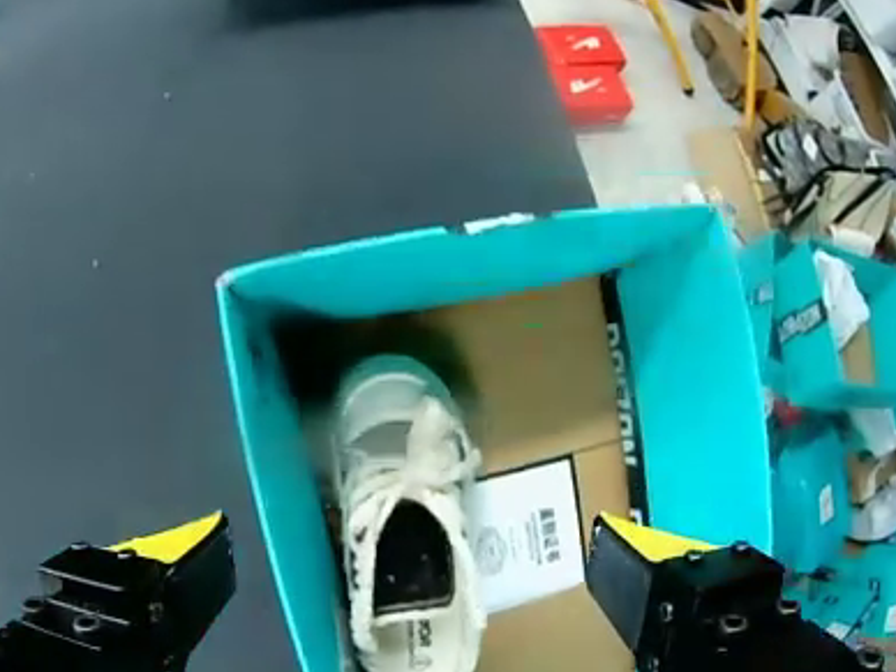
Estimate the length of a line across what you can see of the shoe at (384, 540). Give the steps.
Real size: about 7.6 cm
Edges: (339, 545), (468, 531)
Size in pixels = sqrt((468 - 339)^2 + (545 - 531)^2) = 130 px
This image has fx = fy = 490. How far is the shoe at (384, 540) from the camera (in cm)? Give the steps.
Distance = focal length * real size / size in pixels = 490 * 7.6 / 130 = 28.6 cm
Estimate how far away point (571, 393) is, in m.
0.384
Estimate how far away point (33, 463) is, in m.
0.319
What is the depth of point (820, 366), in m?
0.782
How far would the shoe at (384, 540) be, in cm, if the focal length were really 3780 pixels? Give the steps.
Distance = focal length * real size / size in pixels = 3780 * 7.6 / 130 = 221.0 cm
